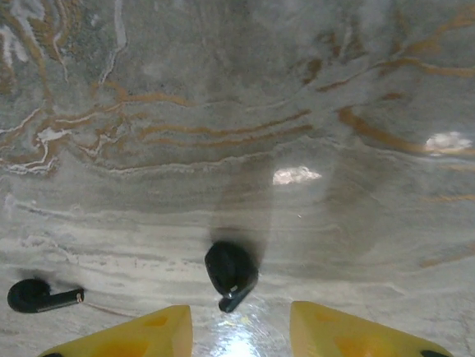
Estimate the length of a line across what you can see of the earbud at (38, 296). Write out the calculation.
Real size ≈ 3.2 cm
Edge pixels: (7, 296), (83, 296)
Apparent size = 83 − 7 = 76 px
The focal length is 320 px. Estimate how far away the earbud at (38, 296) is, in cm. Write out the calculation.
Distance from the camera = focal length × real size ÷ apparent size = 320 × 3.2 ÷ 76 = 13.5 cm
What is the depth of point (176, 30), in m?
0.065
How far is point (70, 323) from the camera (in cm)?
16.0
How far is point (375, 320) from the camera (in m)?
0.106
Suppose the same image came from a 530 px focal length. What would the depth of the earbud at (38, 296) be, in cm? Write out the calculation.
Distance from the camera = focal length × real size ÷ apparent size = 530 × 3.2 ÷ 76 = 22.3 cm
